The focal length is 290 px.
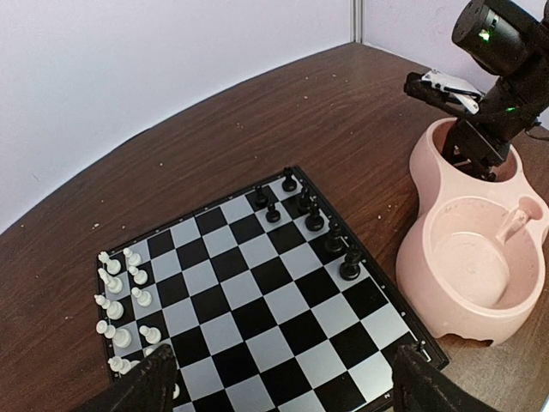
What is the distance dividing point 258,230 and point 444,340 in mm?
216

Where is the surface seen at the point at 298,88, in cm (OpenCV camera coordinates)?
(3.0, -24.4, 52.6)

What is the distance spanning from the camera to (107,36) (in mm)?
375

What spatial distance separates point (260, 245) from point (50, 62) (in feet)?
1.55

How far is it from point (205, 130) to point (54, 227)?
12.10 inches

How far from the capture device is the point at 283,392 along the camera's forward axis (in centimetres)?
20.0

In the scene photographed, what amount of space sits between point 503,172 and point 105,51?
0.65 metres

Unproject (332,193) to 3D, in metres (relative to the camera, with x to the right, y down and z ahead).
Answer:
(0.060, -0.025, 0.346)

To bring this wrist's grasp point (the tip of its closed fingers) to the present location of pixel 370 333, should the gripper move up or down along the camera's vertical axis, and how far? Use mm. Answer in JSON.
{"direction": "down", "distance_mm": 47}

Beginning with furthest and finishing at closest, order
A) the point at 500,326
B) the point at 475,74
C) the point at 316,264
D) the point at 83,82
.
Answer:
the point at 475,74 → the point at 83,82 → the point at 316,264 → the point at 500,326

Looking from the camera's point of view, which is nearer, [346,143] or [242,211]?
[242,211]

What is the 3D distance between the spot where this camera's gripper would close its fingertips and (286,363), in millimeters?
139

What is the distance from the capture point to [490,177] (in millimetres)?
287

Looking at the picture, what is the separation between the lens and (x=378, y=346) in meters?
0.21

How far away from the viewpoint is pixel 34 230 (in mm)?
375

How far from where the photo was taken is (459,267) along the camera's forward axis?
0.25 m

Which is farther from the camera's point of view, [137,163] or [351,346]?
[137,163]

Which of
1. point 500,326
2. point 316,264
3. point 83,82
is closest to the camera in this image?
point 500,326

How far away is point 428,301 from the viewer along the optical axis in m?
0.22

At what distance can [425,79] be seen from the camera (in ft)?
0.91

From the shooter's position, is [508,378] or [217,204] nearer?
[508,378]

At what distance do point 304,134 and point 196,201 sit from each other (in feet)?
0.62

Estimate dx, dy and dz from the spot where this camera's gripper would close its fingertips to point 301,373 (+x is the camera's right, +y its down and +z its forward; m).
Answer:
(0.014, 0.075, 0.115)

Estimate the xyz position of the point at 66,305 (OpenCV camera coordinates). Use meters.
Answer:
(-0.271, 0.114, 0.281)

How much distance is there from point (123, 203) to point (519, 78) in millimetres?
511

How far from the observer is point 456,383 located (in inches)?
7.58

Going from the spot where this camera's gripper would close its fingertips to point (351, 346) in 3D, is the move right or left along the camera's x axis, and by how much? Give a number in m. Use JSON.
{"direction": "right", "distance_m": 0.056}
